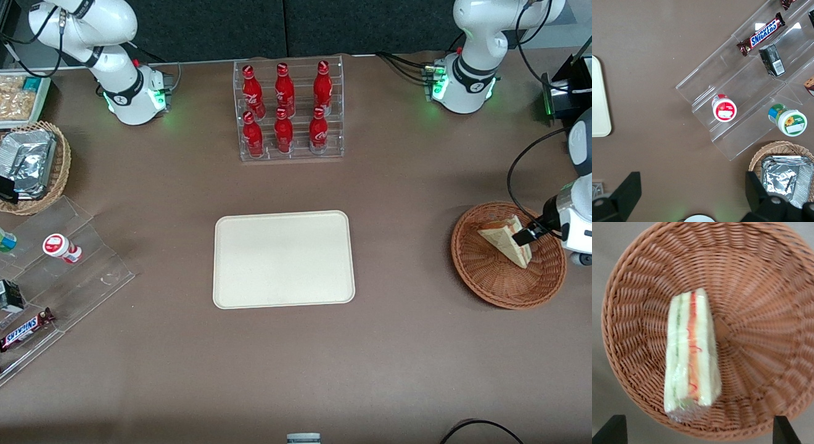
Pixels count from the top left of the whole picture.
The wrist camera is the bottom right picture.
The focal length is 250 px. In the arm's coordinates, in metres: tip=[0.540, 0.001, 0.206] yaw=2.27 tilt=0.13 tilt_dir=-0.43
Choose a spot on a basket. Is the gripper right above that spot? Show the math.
Basket: pixel (796, 304)
Going straight down, the gripper lands at: (727, 346)
Offset right in the picture ~ 0.090 m
Offset up in the picture ~ 0.059 m
Picture right, in the arm's axes = (cos(yaw), sin(yaw)) = (cos(2.27), sin(2.27)) = (-0.644, 0.765)
Picture up, in the arm's axes = (-sin(yaw), cos(yaw)) = (-0.765, -0.644)
Move = offset right * picture right + offset up * picture up = 0.090 * (-0.644, 0.765) + 0.059 * (-0.765, -0.644) = (-0.103, 0.031) m
Target = tip + move = (0.540, 0.001) + (-0.103, 0.031) = (0.437, 0.032) m
Distance to move = sqrt((-0.103)**2 + 0.031**2) = 0.108 m
Lined up (within 0.02 m)? 0.108 >= 0.02, so no
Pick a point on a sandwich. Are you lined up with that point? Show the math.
Sandwich: pixel (691, 354)
Going straight down, the gripper lands at: (727, 346)
Offset right in the picture ~ -0.033 m
Offset up in the picture ~ 0.011 m (measured parallel to the ground, though from here the point appears below the landing spot)
Picture right, in the arm's axes = (cos(yaw), sin(yaw)) = (cos(2.27), sin(2.27)) = (-0.644, 0.765)
Picture up, in the arm's axes = (-sin(yaw), cos(yaw)) = (-0.765, -0.644)
Move = offset right * picture right + offset up * picture up = -0.033 * (-0.644, 0.765) + 0.011 * (-0.765, -0.644) = (0.013, -0.032) m
Target = tip + move = (0.540, 0.001) + (0.013, -0.032) = (0.553, -0.031) m
Distance to move = sqrt(0.013**2 + (-0.032)**2) = 0.035 m
Lined up (within 0.02 m)? 0.035 >= 0.02, so no
